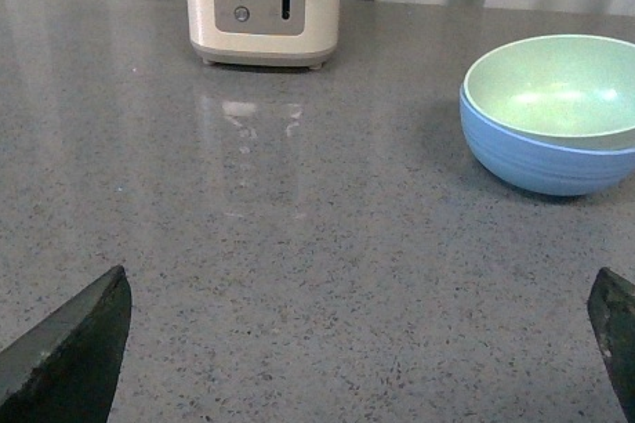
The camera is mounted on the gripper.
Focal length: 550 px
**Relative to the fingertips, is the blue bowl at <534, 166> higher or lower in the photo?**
Higher

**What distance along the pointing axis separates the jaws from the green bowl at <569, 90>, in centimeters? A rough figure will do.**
33 cm

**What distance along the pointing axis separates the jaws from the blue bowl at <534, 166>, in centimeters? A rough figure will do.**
23 cm

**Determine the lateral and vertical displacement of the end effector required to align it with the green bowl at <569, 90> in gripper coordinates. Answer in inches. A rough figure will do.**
Right: 8 in, down: 4 in

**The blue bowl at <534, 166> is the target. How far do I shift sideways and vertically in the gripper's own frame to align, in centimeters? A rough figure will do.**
Right: 14 cm, down: 10 cm

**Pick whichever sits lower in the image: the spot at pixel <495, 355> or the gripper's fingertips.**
The spot at pixel <495, 355>

